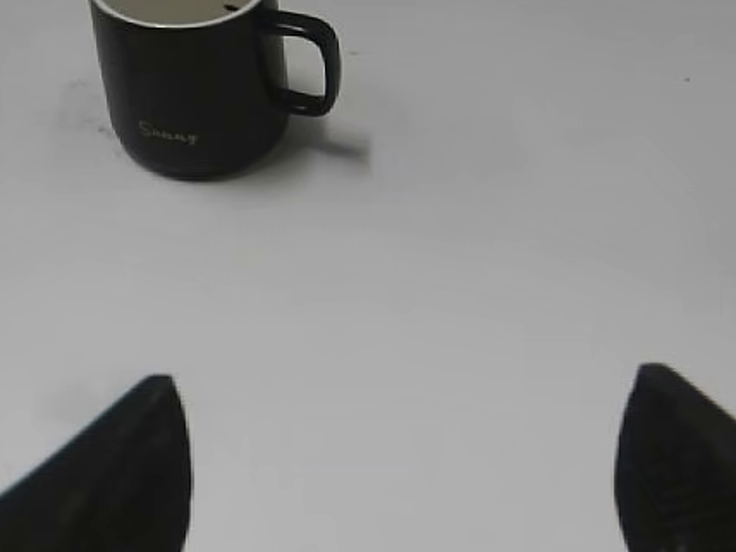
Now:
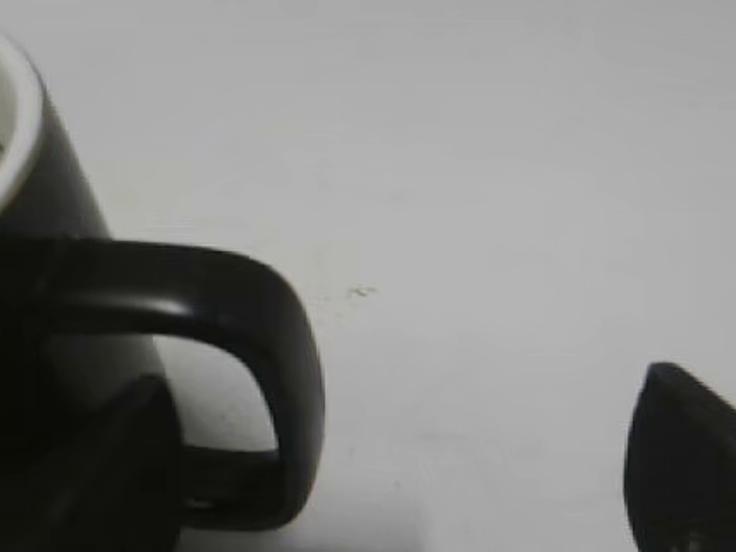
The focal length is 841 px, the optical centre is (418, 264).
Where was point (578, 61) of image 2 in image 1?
out of view
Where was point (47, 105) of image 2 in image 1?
out of view
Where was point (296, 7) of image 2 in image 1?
out of view
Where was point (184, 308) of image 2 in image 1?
[306, 24]
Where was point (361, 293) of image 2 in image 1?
[352, 57]
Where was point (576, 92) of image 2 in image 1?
out of view
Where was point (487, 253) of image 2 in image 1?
[407, 45]
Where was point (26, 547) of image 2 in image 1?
on the gripper
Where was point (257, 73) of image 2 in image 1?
out of view
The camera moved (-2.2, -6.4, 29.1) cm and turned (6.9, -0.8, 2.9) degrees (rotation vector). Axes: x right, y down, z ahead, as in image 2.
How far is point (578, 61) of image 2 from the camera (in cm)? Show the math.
Match in image 1: out of view, so can't triangulate
Depth ≈ 27.2 cm
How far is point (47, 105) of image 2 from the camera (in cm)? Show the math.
Match in image 1: out of view, so can't triangulate
Depth ≈ 10.6 cm
